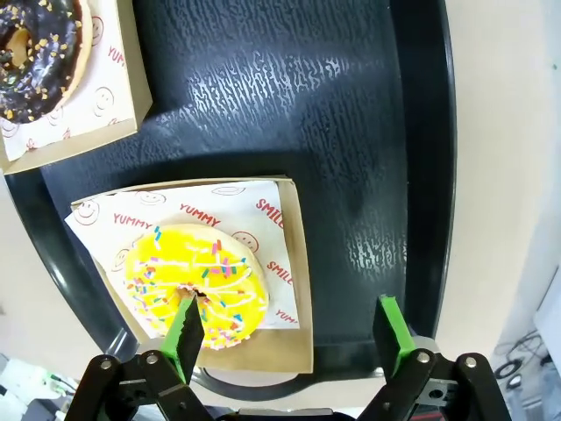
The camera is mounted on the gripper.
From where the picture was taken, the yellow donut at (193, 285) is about 6.9 inches away.
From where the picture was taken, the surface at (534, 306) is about 49.8 inches away.
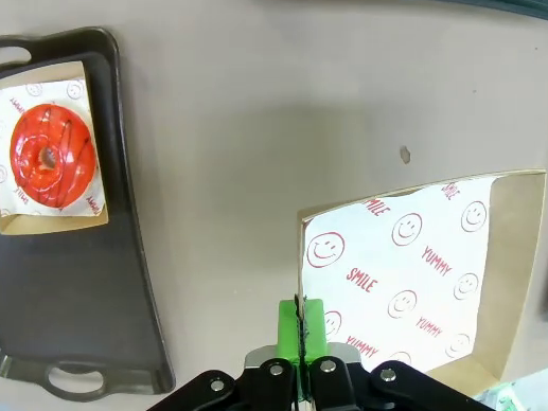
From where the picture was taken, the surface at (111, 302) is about 15.0 inches away.
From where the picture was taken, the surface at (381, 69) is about 12.8 inches away.
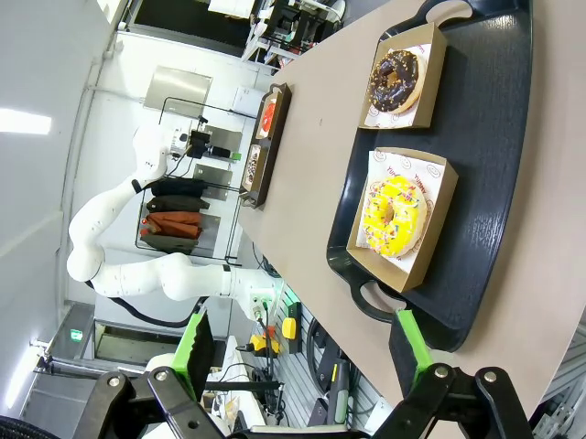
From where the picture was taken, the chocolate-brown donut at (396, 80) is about 15.4 inches away.
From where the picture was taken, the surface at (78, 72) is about 113.5 inches away.
